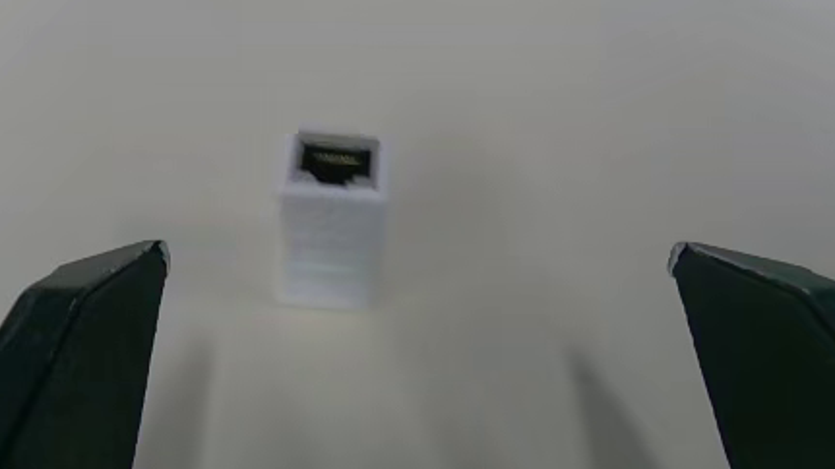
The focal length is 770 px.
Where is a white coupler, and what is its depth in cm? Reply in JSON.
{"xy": [332, 221], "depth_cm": 14.2}
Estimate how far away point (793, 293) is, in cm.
7.7
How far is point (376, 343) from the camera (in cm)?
14.9
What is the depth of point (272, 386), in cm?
14.3
